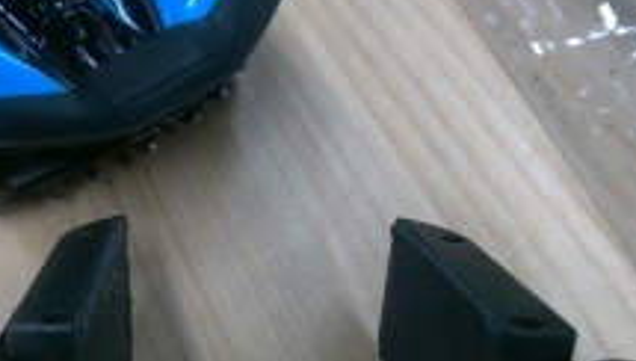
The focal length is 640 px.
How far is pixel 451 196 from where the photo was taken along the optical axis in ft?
0.439

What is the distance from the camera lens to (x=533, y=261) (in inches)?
5.12

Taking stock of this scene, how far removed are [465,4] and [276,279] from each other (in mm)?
85

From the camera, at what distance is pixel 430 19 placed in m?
0.158

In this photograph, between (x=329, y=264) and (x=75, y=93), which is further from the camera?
(x=329, y=264)

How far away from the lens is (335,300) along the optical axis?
0.117 meters

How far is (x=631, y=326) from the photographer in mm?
127

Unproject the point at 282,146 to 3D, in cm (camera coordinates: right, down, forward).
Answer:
(-0.8, -0.7, 13.2)

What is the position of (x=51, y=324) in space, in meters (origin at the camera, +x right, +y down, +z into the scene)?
(-0.028, 0.015, 0.064)

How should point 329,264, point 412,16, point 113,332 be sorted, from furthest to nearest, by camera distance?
1. point 412,16
2. point 329,264
3. point 113,332

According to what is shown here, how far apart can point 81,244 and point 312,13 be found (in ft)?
0.289

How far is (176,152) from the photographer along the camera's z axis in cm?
12.6

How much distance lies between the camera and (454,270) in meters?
0.083

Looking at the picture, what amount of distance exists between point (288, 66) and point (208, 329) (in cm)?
6.2

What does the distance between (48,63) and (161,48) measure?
0.059 ft

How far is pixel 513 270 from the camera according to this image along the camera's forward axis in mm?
128

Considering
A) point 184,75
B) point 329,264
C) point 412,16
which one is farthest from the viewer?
point 412,16

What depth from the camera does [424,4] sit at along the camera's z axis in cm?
16.0

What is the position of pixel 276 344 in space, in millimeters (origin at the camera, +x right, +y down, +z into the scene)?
(-7, 29, 110)

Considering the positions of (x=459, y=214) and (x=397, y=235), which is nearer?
(x=397, y=235)

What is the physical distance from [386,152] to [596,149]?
0.045m
